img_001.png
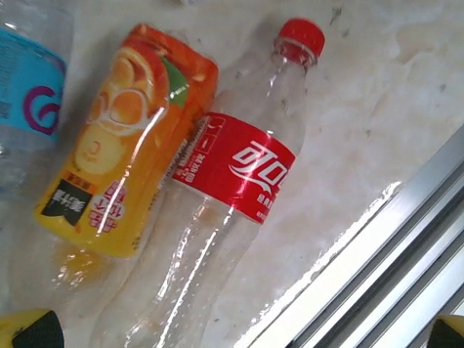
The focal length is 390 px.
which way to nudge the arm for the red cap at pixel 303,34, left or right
right
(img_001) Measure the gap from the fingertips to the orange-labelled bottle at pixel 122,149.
13.9 cm
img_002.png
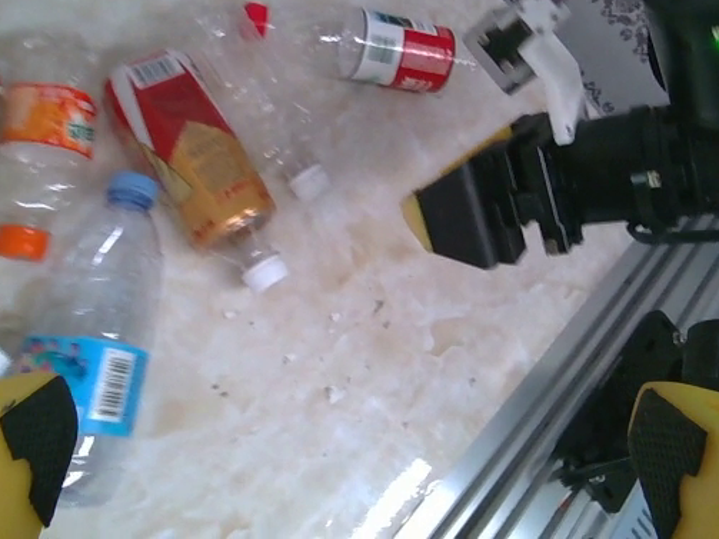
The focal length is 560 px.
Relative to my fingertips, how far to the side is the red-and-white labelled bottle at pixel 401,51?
right by 4.2 cm
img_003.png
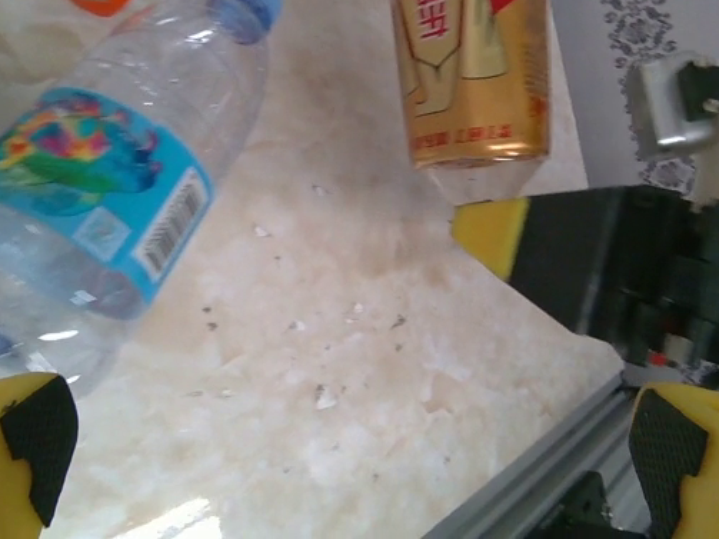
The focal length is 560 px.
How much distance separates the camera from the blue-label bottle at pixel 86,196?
16.2 cm
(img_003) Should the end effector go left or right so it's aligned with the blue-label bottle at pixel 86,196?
left
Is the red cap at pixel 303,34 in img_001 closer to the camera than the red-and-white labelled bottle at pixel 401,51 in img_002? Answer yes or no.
yes
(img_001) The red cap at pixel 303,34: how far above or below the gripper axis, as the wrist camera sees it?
up by 5.5 cm
